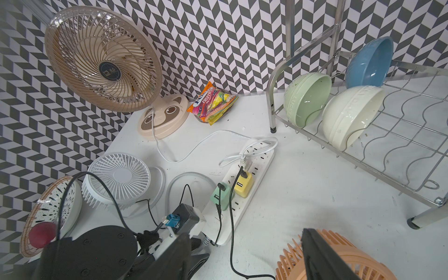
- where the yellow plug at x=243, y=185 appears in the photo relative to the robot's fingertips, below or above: above
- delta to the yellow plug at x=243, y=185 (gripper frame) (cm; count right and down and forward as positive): (2.5, 13.2, 19.4)
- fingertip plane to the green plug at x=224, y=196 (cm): 19.4
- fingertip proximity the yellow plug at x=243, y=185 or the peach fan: peach fan
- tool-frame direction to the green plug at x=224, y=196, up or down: down
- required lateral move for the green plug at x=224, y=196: left
